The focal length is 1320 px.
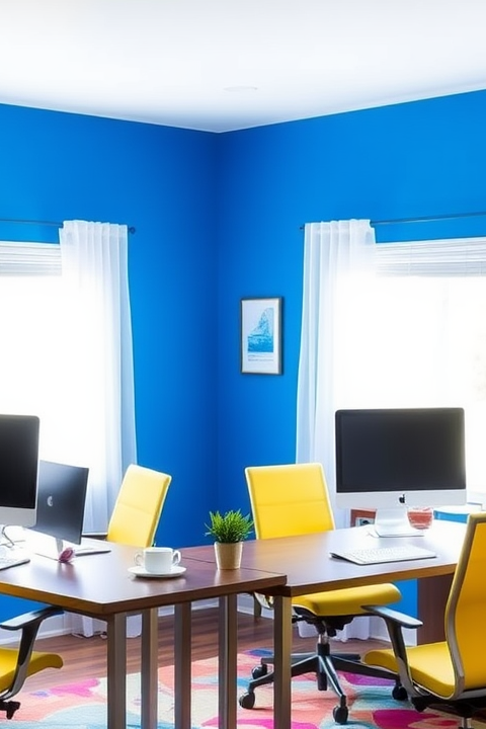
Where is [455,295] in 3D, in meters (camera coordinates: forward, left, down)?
(6.24, -0.99, -0.32)

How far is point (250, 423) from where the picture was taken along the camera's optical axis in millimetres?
7125

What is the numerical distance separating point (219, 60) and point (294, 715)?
259 centimetres

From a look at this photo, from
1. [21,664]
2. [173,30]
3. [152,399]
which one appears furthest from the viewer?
[152,399]

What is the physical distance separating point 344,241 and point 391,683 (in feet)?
7.00

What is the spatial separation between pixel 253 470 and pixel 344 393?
1222mm

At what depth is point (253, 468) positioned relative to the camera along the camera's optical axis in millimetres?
5345

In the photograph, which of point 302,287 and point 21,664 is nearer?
point 21,664

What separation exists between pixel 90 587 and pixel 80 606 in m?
0.20

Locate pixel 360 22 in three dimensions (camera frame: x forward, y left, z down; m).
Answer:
(4.72, -0.42, -1.21)

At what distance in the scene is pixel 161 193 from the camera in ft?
22.9

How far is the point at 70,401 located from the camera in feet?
21.1

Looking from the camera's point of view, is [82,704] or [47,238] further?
[47,238]

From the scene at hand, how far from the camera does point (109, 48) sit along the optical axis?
508cm

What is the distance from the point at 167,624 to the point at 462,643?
3.17 m

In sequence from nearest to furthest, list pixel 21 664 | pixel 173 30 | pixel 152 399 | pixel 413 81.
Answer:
1. pixel 21 664
2. pixel 173 30
3. pixel 413 81
4. pixel 152 399

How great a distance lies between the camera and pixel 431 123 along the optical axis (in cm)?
618

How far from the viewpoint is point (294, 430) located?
22.6ft

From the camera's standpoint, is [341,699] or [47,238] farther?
[47,238]

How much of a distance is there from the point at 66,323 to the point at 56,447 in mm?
604

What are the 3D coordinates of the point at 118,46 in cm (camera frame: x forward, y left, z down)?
(504, 47, -121)

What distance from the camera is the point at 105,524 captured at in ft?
21.2

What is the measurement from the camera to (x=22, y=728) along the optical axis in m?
4.77
